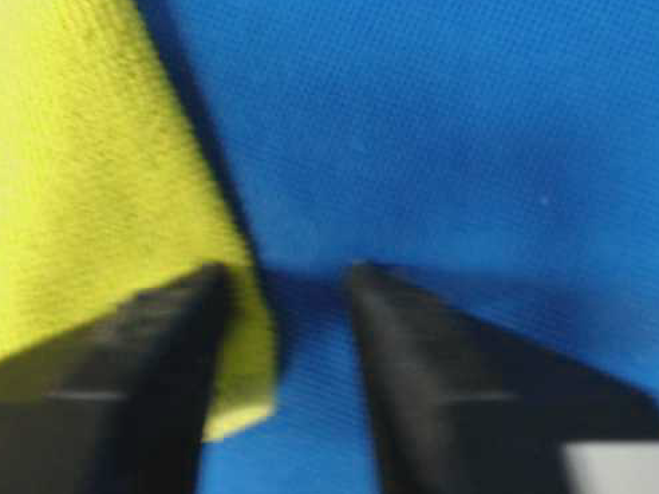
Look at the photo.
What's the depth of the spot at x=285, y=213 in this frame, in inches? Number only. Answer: 6.0
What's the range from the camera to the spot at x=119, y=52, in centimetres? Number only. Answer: 14.5
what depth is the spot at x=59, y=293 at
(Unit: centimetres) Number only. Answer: 15.0
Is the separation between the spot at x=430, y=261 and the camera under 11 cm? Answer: Nope
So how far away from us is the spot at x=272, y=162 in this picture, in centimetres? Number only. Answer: 15.1
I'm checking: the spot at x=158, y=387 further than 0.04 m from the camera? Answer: Yep
